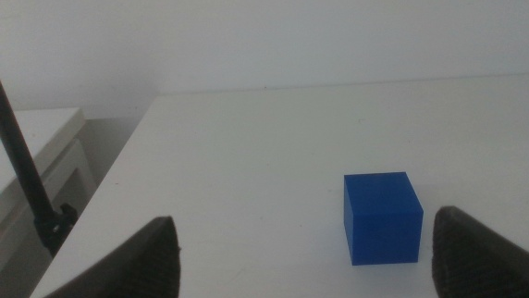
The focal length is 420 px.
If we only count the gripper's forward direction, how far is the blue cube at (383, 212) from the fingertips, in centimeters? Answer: Approximately 15.4 cm.
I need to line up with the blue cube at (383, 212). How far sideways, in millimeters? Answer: 58 mm right.
